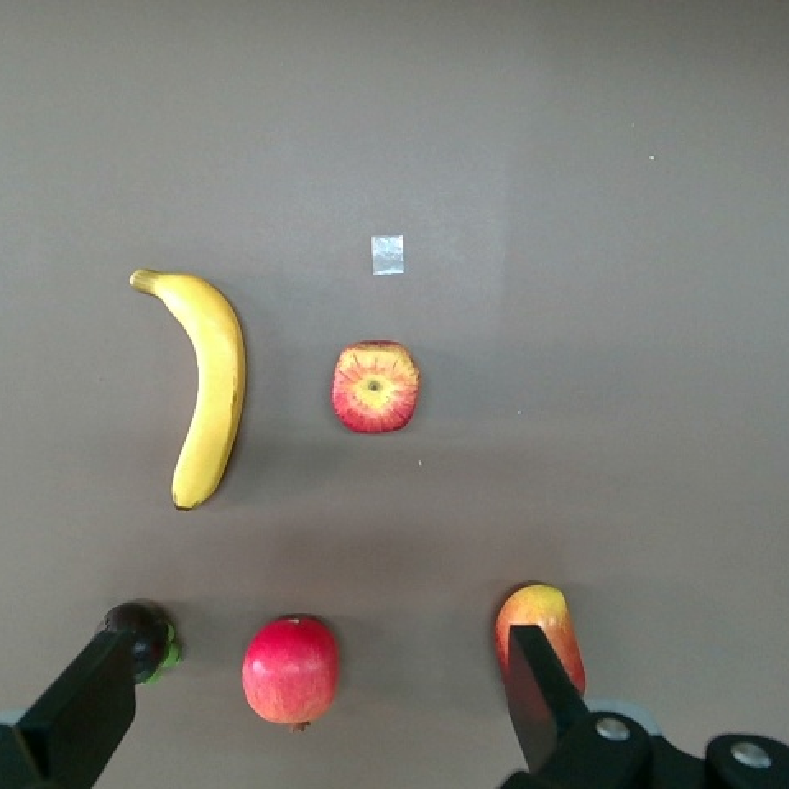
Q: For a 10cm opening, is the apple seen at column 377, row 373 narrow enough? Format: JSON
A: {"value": true}
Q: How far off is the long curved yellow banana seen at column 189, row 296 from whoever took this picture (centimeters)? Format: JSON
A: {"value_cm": 48}
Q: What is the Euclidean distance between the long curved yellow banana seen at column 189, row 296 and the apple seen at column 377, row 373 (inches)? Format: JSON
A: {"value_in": 6}
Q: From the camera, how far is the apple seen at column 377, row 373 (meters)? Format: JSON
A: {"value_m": 0.45}
